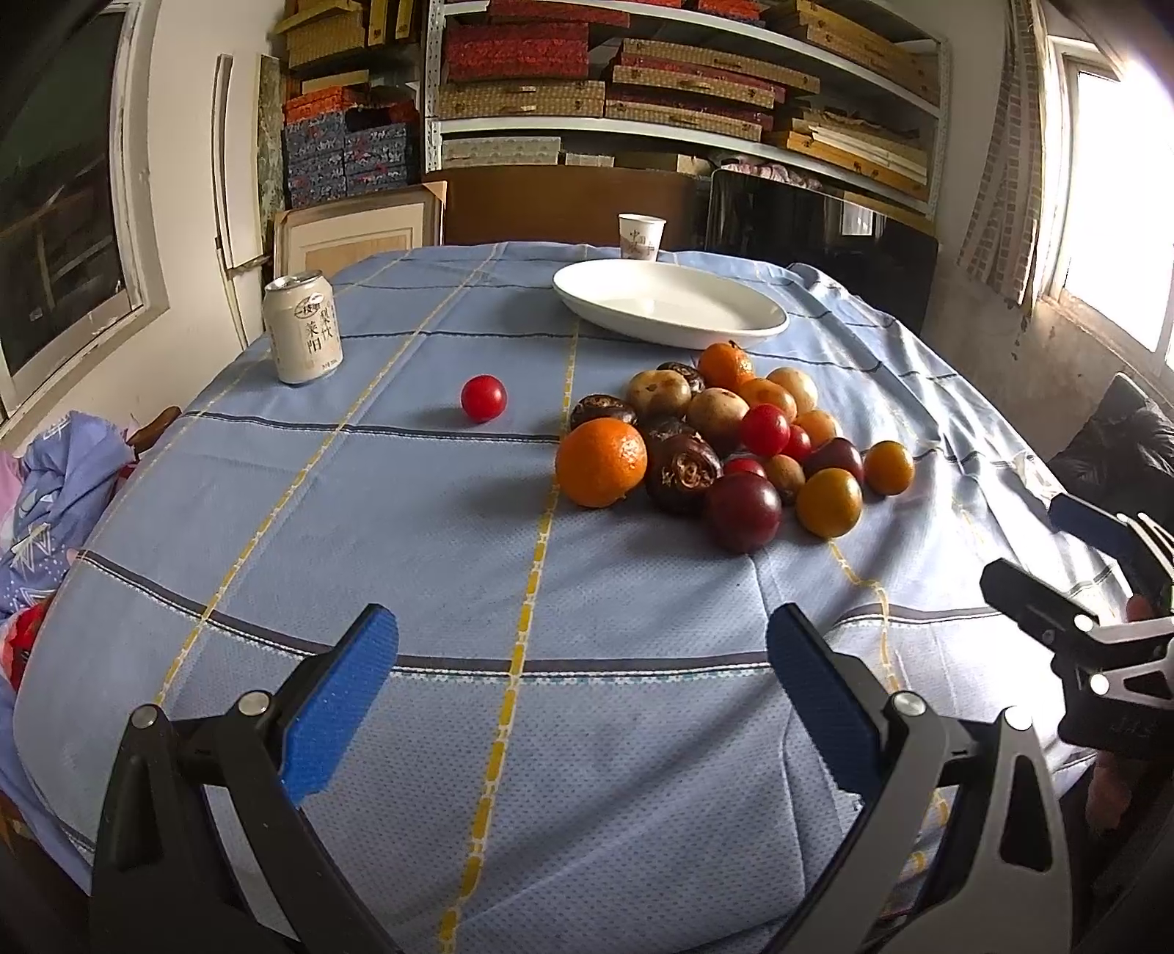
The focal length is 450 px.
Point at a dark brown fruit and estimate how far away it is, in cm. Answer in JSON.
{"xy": [596, 405], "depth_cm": 28.0}
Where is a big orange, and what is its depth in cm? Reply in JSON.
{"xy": [601, 461], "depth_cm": 21.3}
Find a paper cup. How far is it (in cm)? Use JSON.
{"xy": [642, 233], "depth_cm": 59.5}
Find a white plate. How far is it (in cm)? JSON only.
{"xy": [662, 303], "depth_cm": 50.0}
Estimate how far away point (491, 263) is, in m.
0.63
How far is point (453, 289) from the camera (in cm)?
52.1
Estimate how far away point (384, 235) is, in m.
1.22
